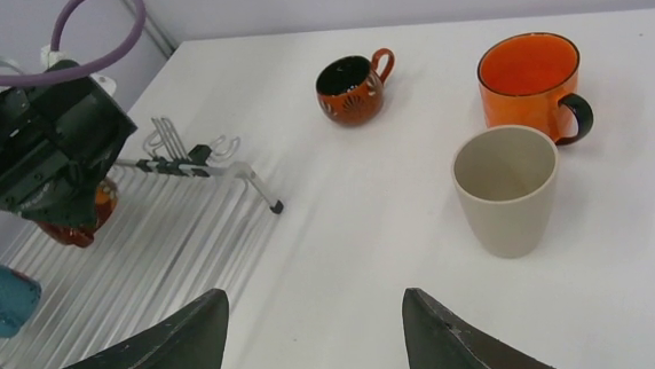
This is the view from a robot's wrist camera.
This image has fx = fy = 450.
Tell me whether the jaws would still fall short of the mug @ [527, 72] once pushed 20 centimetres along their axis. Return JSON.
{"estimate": true}
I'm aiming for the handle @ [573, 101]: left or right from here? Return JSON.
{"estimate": "right"}
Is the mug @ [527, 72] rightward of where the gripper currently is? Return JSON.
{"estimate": true}
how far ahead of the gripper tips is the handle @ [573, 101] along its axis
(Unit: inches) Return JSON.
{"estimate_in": 10.0}
